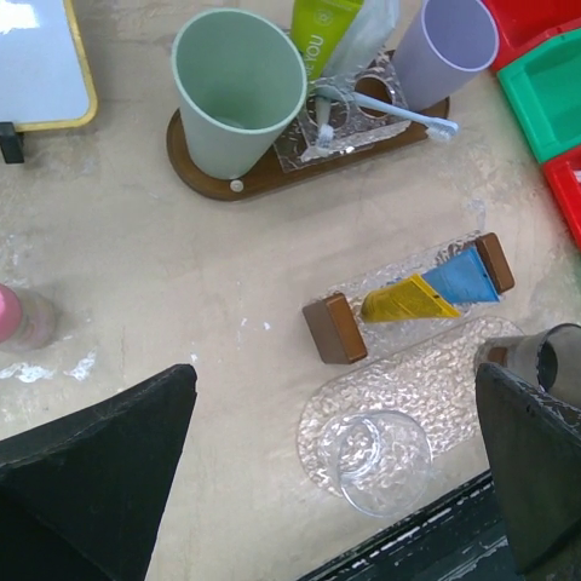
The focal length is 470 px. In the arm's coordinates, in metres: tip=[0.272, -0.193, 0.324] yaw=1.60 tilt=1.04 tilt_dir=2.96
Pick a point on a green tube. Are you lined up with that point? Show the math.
Green tube: at (322, 27)
Spot straight below the gripper: (230, 375)
Offset right in the picture ≈ 0.035 m
Offset up in the picture ≈ 0.249 m
Picture right, in the arm's axes = (cos(yaw), sin(yaw)) = (cos(1.60), sin(1.60)) = (-0.029, 1.000)
Picture up, in the arm's axes = (-sin(yaw), cos(yaw)) = (-1.000, -0.029)
Move = offset right × picture right + offset up × picture up = 0.035 × (-0.029, 1.000) + 0.249 × (-1.000, -0.029) = (-0.250, 0.028) m
Target = tip + move = (0.272, -0.193) + (-0.250, 0.028) = (0.022, -0.165) m
Length of the move = √((-0.250)² + 0.028²) = 0.252 m
Lined up (within 0.02 m)? 0.252 ≥ 0.02, so no
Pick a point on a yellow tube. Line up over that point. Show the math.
Yellow tube: at (403, 299)
Spot straight below the gripper: (230, 375)
Offset right in the picture ≈ 0.112 m
Offset up in the picture ≈ 0.058 m
Picture right, in the arm's axes = (cos(yaw), sin(yaw)) = (cos(1.60), sin(1.60)) = (-0.029, 1.000)
Picture up, in the arm's axes = (-sin(yaw), cos(yaw)) = (-1.000, -0.029)
Move = offset right × picture right + offset up × picture up = 0.112 × (-0.029, 1.000) + 0.058 × (-1.000, -0.029) = (-0.061, 0.110) m
Target = tip + move = (0.272, -0.193) + (-0.061, 0.110) = (0.211, -0.083) m
Length of the move = √((-0.061)² + 0.110²) = 0.126 m
Lined up already (within 0.02 m)? 0.126 ≥ 0.02, so no
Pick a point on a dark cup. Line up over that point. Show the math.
Dark cup: at (552, 361)
Spot straight below the gripper: (230, 375)
Offset right in the picture ≈ 0.322 m
Offset up in the picture ≈ 0.016 m
Picture right, in the arm's axes = (cos(yaw), sin(yaw)) = (cos(1.60), sin(1.60)) = (-0.029, 1.000)
Picture up, in the arm's axes = (-sin(yaw), cos(yaw)) = (-1.000, -0.029)
Move = offset right × picture right + offset up × picture up = 0.322 × (-0.029, 1.000) + 0.016 × (-1.000, -0.029) = (-0.025, 0.322) m
Target = tip + move = (0.272, -0.193) + (-0.025, 0.322) = (0.247, 0.129) m
Length of the move = √((-0.025)² + 0.322²) = 0.323 m
Lined up already (within 0.02 m)? 0.323 ≥ 0.02, so no
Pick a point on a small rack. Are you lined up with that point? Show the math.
Small rack: at (334, 331)
Spot straight below the gripper: (230, 375)
Offset right in the picture ≈ 0.076 m
Offset up in the picture ≈ 0.038 m
Picture right, in the arm's axes = (cos(yaw), sin(yaw)) = (cos(1.60), sin(1.60)) = (-0.029, 1.000)
Picture up, in the arm's axes = (-sin(yaw), cos(yaw)) = (-1.000, -0.029)
Move = offset right × picture right + offset up × picture up = 0.076 × (-0.029, 1.000) + 0.038 × (-1.000, -0.029) = (-0.040, 0.075) m
Target = tip + move = (0.272, -0.193) + (-0.040, 0.075) = (0.232, -0.118) m
Length of the move = √((-0.040)² + 0.075²) = 0.085 m
Lined up (within 0.02 m)? 0.085 ≥ 0.02, so no
